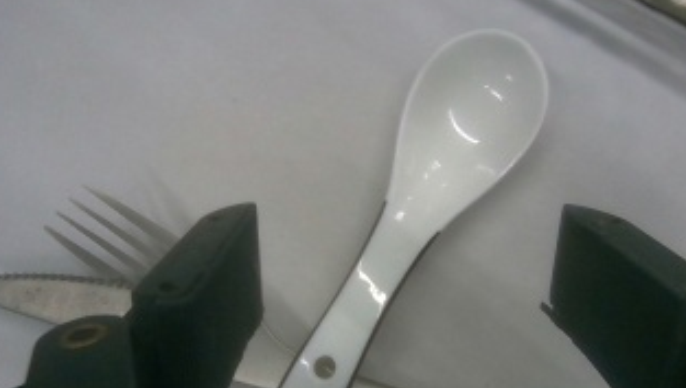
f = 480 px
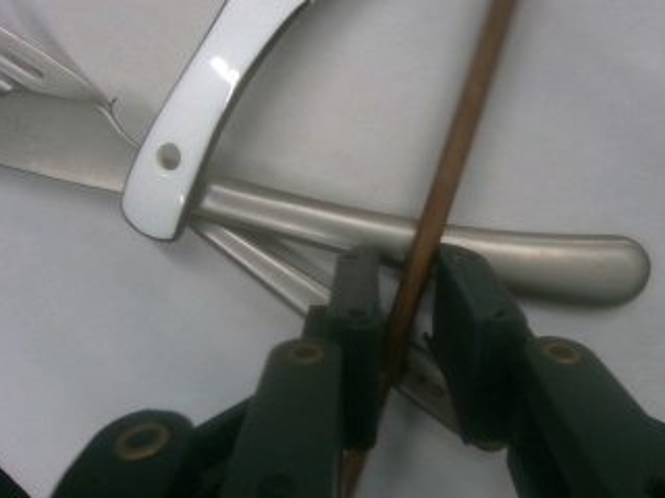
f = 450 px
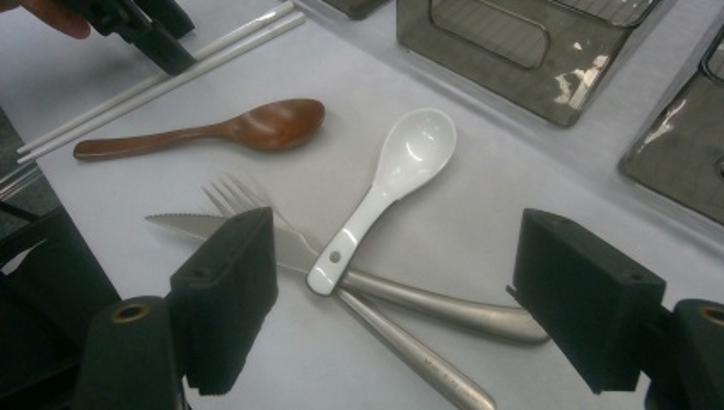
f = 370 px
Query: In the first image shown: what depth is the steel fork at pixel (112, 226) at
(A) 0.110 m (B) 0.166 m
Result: (B)
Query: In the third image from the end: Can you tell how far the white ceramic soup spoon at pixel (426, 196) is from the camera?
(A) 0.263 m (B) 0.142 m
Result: (B)
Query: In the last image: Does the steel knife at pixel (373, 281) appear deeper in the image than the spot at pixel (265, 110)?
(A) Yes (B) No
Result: (B)
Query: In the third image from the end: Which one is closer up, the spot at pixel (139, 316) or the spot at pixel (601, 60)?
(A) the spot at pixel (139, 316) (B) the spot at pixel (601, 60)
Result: (A)
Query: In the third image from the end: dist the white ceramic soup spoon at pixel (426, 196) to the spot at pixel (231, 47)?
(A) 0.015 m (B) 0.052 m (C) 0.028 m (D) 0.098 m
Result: (D)
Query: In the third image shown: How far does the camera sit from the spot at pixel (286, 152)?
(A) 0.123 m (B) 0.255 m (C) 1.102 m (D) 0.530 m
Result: (B)
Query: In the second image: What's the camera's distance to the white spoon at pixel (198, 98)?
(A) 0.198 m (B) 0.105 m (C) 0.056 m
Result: (B)
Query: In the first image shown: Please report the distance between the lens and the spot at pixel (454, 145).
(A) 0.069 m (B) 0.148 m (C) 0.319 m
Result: (B)
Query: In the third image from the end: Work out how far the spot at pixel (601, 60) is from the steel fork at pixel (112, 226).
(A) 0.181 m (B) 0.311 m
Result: (A)
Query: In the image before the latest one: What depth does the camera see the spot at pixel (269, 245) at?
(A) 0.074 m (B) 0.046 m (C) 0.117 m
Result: (C)
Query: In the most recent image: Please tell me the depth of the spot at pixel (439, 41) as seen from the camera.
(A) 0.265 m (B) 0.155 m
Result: (A)
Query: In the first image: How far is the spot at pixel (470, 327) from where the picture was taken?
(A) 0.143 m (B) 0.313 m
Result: (A)
